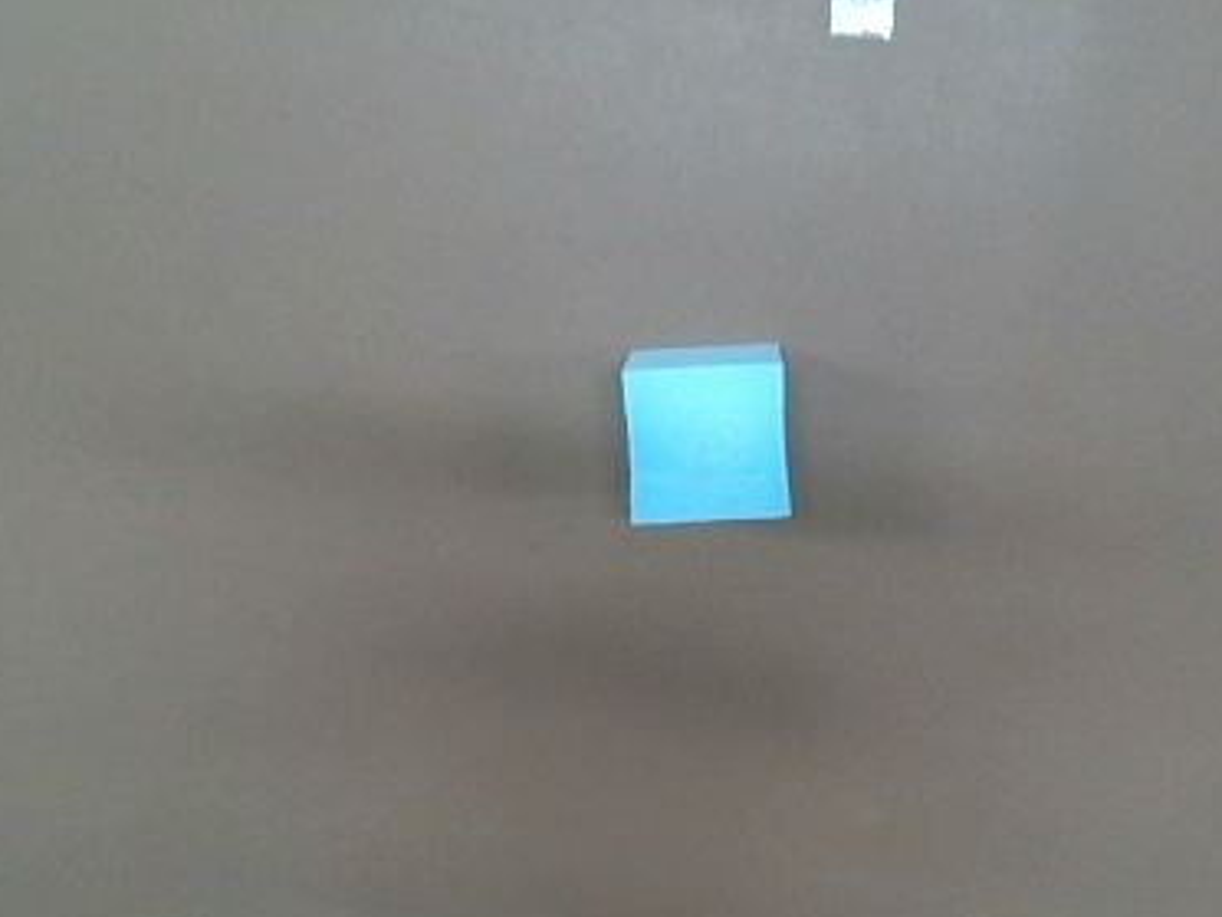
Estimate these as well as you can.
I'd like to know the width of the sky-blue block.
5.9 cm.
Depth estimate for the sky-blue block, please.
48.3 cm.
